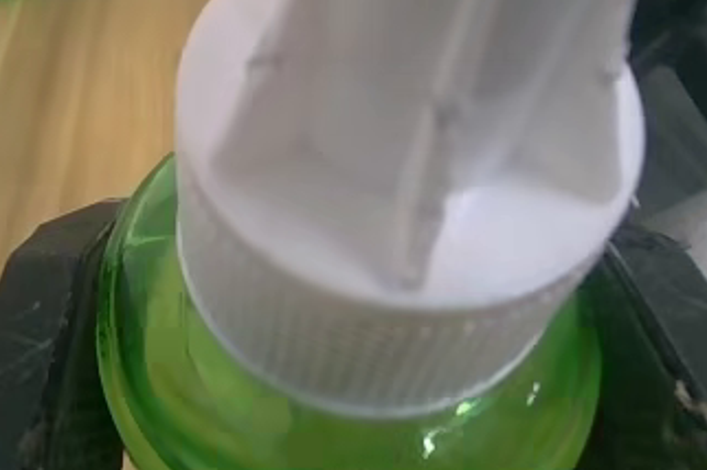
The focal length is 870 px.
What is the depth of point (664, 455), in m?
0.062
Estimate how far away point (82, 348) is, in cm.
6.7
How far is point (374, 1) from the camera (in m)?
0.049
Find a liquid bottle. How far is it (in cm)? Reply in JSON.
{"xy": [348, 350], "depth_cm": 5.6}
